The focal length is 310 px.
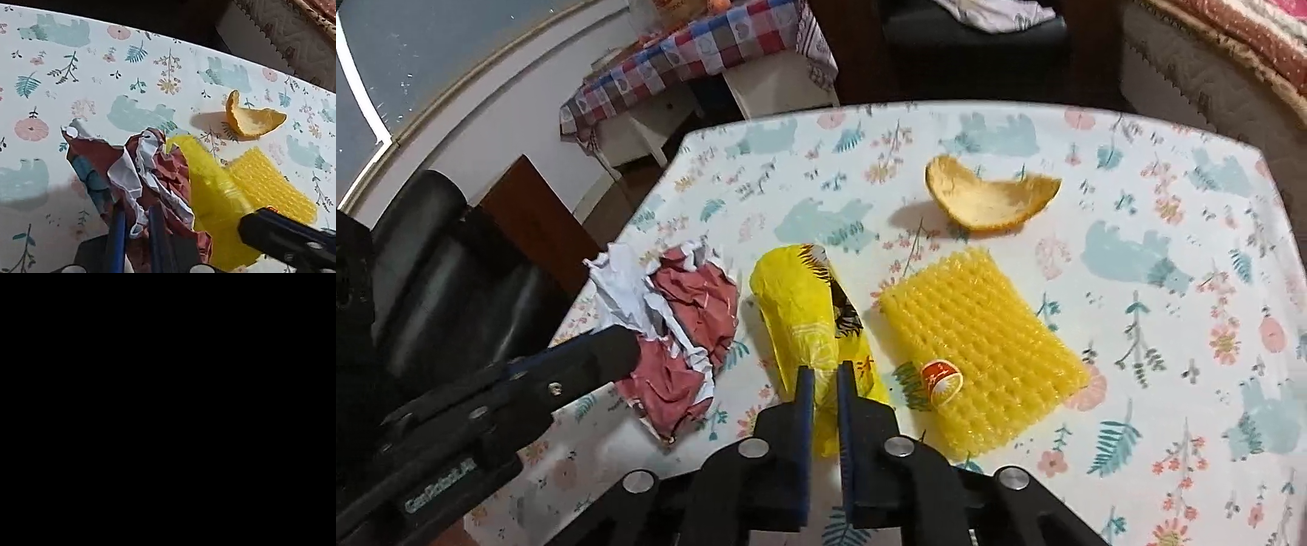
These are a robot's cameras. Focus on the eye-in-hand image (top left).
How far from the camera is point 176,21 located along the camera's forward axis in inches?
48.86

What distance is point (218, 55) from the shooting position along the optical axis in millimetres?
339

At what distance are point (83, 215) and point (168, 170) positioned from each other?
64 millimetres

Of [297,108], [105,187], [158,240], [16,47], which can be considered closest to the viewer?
[158,240]

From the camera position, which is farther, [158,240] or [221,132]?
[221,132]

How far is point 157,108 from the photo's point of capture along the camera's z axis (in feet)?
0.856

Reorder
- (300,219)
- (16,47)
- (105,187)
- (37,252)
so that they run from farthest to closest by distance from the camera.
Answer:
1. (16,47)
2. (300,219)
3. (37,252)
4. (105,187)

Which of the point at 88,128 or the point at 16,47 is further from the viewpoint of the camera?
the point at 16,47

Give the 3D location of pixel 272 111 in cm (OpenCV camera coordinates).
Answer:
(10.0, -2.4, 28.6)

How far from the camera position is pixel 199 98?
0.291 meters

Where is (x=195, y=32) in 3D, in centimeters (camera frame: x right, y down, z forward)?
(12.2, -45.4, 130.7)

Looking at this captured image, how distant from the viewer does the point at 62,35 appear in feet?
0.881

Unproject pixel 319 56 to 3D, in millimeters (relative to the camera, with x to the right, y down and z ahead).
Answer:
(466, -240, 847)

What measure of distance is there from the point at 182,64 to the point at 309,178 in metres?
0.169

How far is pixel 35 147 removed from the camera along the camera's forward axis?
19.1 centimetres

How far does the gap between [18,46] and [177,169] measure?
0.617ft

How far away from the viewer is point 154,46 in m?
0.307

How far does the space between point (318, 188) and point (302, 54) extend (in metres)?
0.764

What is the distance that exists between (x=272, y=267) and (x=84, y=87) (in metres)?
0.200

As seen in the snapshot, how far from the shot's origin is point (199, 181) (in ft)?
0.600

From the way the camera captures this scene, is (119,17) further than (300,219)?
Yes

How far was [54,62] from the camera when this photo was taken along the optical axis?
0.816ft
